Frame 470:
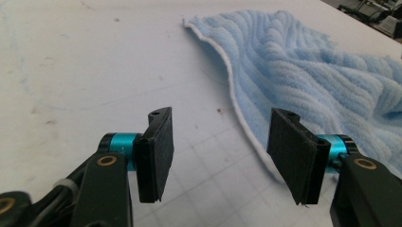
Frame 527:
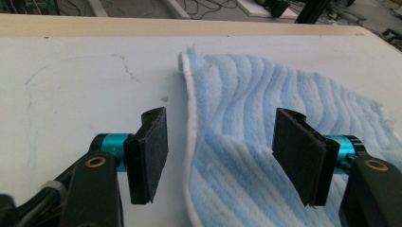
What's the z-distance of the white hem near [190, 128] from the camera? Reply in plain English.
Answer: Estimated at 136 mm.
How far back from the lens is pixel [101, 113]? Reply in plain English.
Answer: 146 mm from the camera.
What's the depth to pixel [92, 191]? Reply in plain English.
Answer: Maybe 51 mm.
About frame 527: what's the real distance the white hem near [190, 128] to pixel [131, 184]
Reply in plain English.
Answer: Roughly 70 mm in a straight line.
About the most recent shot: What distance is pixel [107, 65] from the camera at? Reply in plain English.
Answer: Roughly 179 mm from the viewpoint.
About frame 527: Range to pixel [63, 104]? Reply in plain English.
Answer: Approximately 142 mm.
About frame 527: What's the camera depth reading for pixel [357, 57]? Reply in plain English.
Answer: Roughly 364 mm from the viewpoint.
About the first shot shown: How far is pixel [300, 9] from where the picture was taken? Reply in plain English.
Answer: Around 448 mm.
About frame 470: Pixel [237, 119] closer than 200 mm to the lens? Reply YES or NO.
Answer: YES
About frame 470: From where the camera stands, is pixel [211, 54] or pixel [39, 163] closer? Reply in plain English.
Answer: Pixel [39, 163] is in front.
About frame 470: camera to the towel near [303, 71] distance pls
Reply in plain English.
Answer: Approximately 194 mm.
